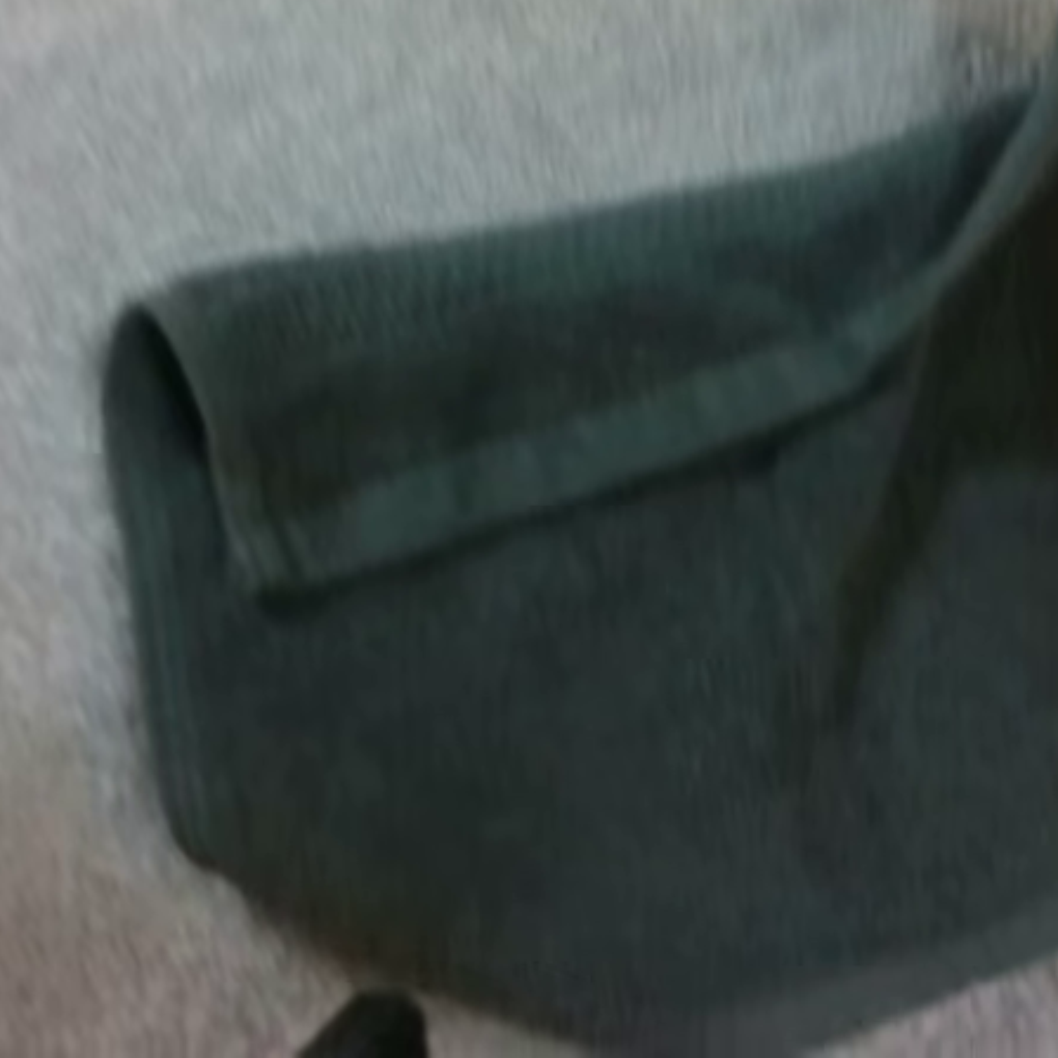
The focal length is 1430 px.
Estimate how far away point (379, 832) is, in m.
0.270
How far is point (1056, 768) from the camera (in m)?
0.305
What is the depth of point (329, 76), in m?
0.295
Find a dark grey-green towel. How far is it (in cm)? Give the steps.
Position in the image: (712, 619)
Endpoints: (592, 214), (903, 1008)
Size in pixels = sqrt((903 - 592)**2 + (1008 - 214)**2) = 853 px
Actual size ~ 17.4 cm
Depth = focal length * actual size / size in pixels = 1430 * 17.4 / 853 = 29.2 cm
